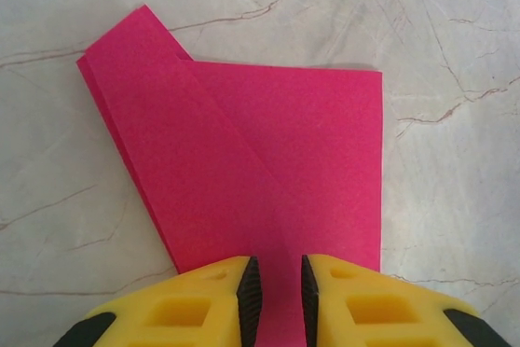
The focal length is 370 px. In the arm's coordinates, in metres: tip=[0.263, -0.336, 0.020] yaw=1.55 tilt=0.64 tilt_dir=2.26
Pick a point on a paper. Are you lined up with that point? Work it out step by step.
Paper: at (252, 160)
Going straight down, the gripper lands at: (270, 268)
Offset right in the picture ≈ -0.006 m
Offset up in the picture ≈ 0.029 m
Picture right, in the arm's axes = (cos(yaw), sin(yaw)) = (cos(1.55), sin(1.55)) = (0.021, 1.000)
Picture up, in the arm's axes = (-sin(yaw), cos(yaw)) = (-1.000, 0.021)
Move = offset right × picture right + offset up × picture up = -0.006 × (0.021, 1.000) + 0.029 × (-1.000, 0.021) = (-0.029, -0.005) m
Target = tip + move = (0.263, -0.336) + (-0.029, -0.005) = (0.234, -0.341) m
Distance to move = √((-0.029)² + (-0.005)²) = 0.029 m
Lined up (within 0.02 m)? 0.029 ≥ 0.02, so no
